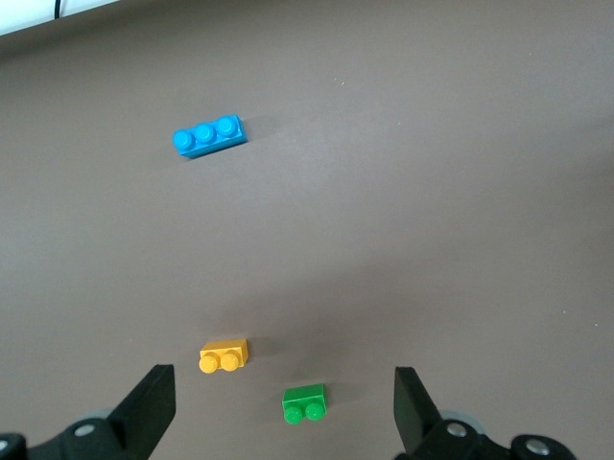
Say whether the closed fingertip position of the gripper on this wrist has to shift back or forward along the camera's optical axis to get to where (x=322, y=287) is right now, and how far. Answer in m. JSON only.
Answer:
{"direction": "forward", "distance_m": 0.408}

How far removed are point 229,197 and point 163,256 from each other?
13.8 cm

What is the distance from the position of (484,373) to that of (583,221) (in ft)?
0.904

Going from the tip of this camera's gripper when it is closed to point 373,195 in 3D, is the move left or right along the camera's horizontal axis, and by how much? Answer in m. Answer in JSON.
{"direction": "right", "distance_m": 0.106}

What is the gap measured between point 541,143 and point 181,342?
62.7 cm

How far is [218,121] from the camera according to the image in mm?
517

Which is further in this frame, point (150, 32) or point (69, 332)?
point (69, 332)

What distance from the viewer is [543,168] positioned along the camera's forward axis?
54.9 cm

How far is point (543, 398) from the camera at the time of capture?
578mm

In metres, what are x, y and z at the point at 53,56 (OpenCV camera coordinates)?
(-0.385, -0.268, 0.553)

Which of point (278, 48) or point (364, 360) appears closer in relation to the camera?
point (278, 48)

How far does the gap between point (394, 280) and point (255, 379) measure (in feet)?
0.881

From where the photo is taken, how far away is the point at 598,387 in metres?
0.574

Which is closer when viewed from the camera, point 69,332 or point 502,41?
point 502,41

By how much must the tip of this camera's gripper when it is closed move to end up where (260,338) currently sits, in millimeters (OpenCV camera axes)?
(-67, 101, 417)

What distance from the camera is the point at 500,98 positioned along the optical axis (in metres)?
0.543

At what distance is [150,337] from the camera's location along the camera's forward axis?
1.922 feet

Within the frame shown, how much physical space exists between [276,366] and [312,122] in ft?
1.250

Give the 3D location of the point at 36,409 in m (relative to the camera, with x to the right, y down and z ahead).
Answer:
(-0.444, 0.286, 0.600)

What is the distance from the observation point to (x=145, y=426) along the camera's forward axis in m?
0.123

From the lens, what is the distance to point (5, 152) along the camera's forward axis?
1.861 feet

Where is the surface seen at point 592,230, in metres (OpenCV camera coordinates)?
(0.425, -0.006, 0.555)

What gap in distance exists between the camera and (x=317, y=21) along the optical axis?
0.540 metres

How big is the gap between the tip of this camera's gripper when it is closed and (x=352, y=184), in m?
0.425

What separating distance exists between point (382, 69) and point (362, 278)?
0.312 m
